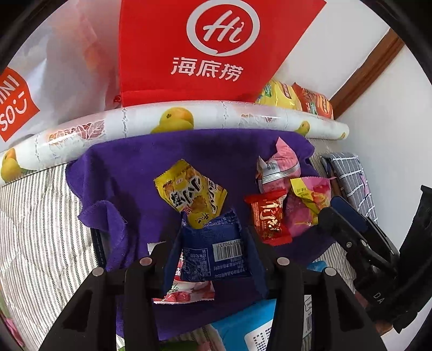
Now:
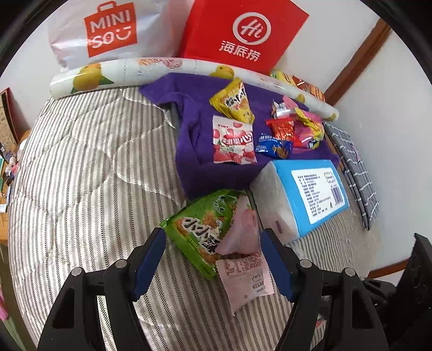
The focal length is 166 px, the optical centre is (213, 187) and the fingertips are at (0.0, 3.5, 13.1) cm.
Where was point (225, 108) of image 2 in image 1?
[171, 204]
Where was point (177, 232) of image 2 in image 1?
out of view
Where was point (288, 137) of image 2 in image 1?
[272, 232]
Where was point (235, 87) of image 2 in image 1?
[181, 173]
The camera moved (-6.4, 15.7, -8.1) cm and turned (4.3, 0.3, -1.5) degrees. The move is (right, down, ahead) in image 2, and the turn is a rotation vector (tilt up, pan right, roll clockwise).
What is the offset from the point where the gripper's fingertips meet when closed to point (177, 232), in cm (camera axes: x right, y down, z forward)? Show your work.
In image 1: out of view, so can't triangulate
Depth by eye: about 15.1 cm
Right of the camera: about -3.3 cm
Down from the camera: about 4.3 cm
From the fingertips = (right, down, depth) - fingertips = (-3.3, 4.3, 15.1) - (0.0, 3.5, 13.1) = (-3.3, 0.8, 2.0) cm
Between the fingers? no
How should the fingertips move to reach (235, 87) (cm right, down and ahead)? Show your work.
In image 1: (181, 173)
Lens distortion: too large to triangulate
Depth by eye: about 22.7 cm
Right of the camera: about 3.5 cm
Down from the camera: about -16.0 cm
From the fingertips = (right, down, depth) - fingertips = (3.5, -16.0, 22.7) - (0.0, 3.5, 13.1) = (3.5, -19.5, 9.6) cm
Between the fingers? no
